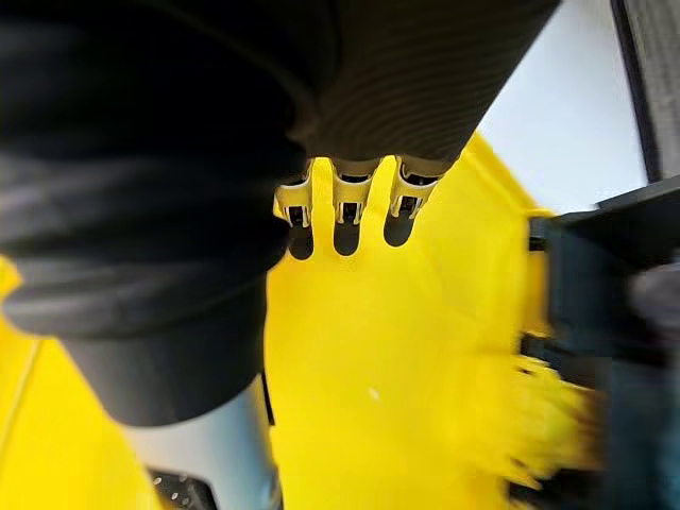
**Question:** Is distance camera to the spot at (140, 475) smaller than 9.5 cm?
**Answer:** No.

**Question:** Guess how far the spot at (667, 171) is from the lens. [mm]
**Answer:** 496 mm.

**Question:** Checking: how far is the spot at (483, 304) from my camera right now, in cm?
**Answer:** 30.2 cm.

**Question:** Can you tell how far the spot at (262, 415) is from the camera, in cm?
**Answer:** 7.3 cm.

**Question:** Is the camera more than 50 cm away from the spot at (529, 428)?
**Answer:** No.

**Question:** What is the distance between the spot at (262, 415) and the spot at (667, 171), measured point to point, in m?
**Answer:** 0.717 m.

